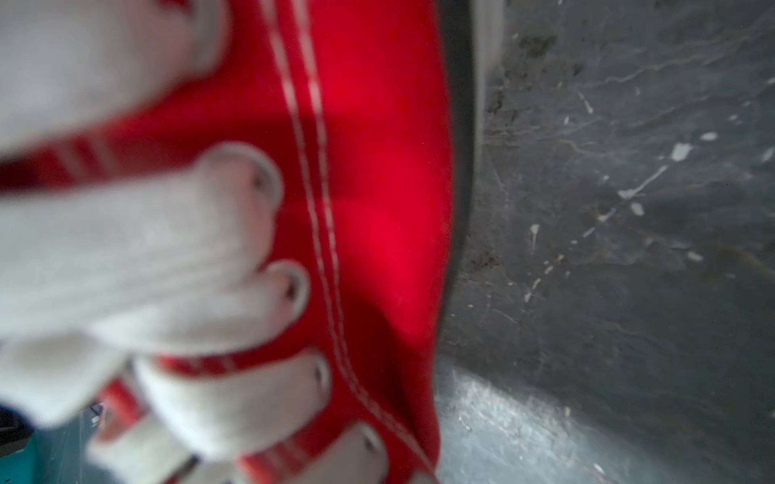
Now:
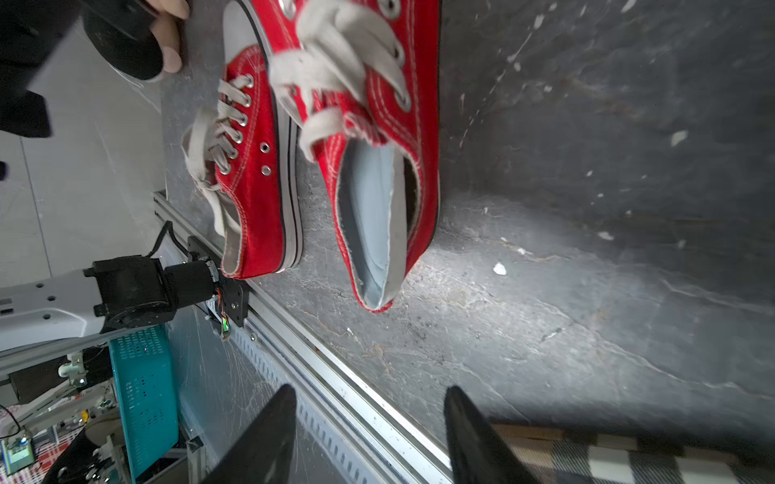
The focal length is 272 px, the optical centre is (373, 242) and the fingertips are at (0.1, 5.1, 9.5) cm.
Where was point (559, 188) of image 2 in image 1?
[707, 419]
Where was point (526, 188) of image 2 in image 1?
[646, 399]
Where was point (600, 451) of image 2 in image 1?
out of view
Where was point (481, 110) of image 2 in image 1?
[567, 256]
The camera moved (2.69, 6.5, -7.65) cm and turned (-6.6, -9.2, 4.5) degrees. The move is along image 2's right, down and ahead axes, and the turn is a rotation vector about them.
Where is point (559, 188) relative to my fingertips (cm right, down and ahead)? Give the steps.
Same point in image 1: (707, 419)
Lens distortion: small
With the camera's turn undone = (707, 419) rotated by (6.6, 9.2, -4.5) degrees = (828, 383)
Disparity in x = 828 − 559 = 269 px
Pixels from centre = 828 − 373 = 455 px
Depth = (focal length × move right − pixels from centre × move ahead) ÷ disparity = (272 × 2.69 − 455 × (-7.65)) ÷ 269 = (731.68 − (-3480.75)) ÷ 269 = 4212.43 ÷ 269 = 15.7 cm
Right of the camera ≈ 10.8 cm
Down from the camera ≈ -2.9 cm
Offset = (right, down, depth) − fingertips = (10.8, -2.9, 15.7) − (0.1, 5.1, 9.5) = (10.7, -8.0, 6.2) cm
If I closed now, would that point be between the fingertips? no
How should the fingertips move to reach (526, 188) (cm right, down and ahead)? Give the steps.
Same point in image 1: (646, 399)
Lens distortion: small
With the camera's turn undone = (646, 399) rotated by (6.6, 9.2, -4.5) degrees = (742, 360)
Disparity in x = 742 − 526 = 216 px
Pixels from centre = 742 − 373 = 369 px
Depth = (focal length × move right − pixels from centre × move ahead) ÷ disparity = (272 × 2.69 − 369 × (-7.65)) ÷ 216 = (731.68 − (-2822.85)) ÷ 216 = 3554.53 ÷ 216 = 16.5 cm
Right of the camera ≈ 9.3 cm
Down from the camera ≈ -3.0 cm
Offset = (right, down, depth) − fingertips = (9.3, -3.0, 16.5) − (0.1, 5.1, 9.5) = (9.2, -8.1, 7.0) cm
If I closed now, would that point be between the fingertips? no
